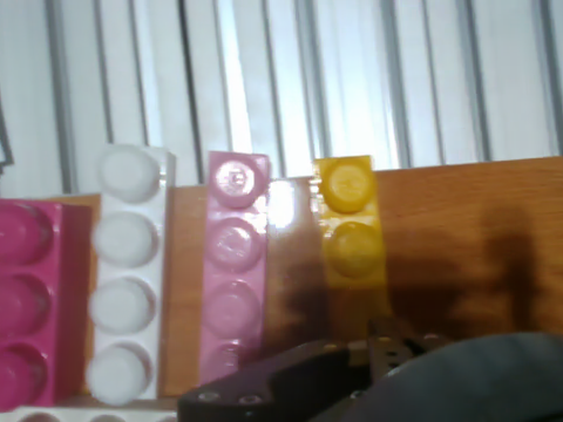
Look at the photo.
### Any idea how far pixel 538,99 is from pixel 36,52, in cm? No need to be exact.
I get 28 centimetres.

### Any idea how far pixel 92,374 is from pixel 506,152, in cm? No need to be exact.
I get 24 centimetres.

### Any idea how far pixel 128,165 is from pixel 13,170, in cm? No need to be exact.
I get 8 centimetres.

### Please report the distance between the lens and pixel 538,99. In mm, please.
Around 296 millimetres.

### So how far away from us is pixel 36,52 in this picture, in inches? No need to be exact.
About 12 inches.

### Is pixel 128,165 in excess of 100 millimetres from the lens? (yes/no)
yes

